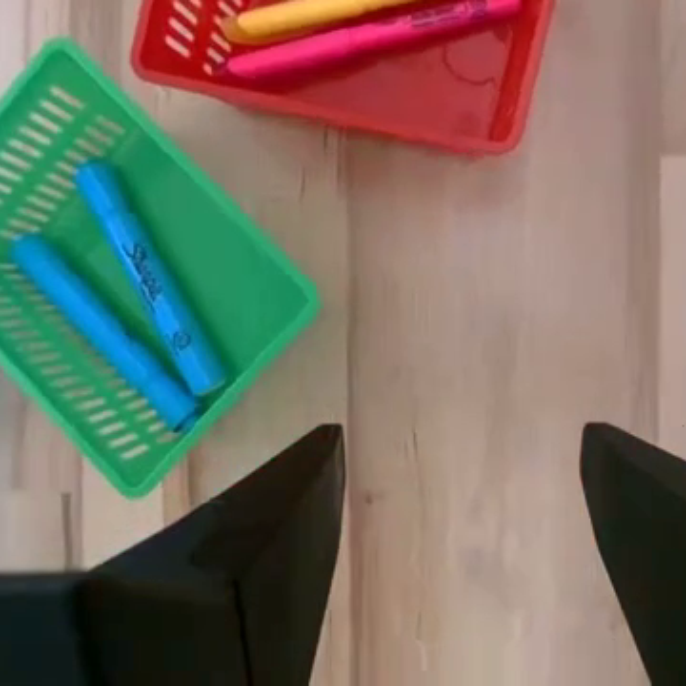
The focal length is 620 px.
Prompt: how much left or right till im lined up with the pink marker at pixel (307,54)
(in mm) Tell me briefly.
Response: Probably 56 millimeters left.

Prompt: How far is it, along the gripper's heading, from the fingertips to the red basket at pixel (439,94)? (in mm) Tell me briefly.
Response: About 201 millimeters.

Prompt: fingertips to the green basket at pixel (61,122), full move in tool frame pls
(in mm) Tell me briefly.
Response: 162 millimeters left, 57 millimeters up and 184 millimeters forward.

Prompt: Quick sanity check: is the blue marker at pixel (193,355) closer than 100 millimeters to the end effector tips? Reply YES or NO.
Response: NO

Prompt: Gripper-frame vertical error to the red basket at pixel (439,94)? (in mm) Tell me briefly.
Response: Go 68 millimeters up.

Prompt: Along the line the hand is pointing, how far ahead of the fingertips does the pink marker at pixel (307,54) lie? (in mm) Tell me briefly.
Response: Approximately 198 millimeters.

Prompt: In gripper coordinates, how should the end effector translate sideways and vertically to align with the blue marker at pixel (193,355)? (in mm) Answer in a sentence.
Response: It's 108 millimeters left and 41 millimeters down in the gripper's frame.

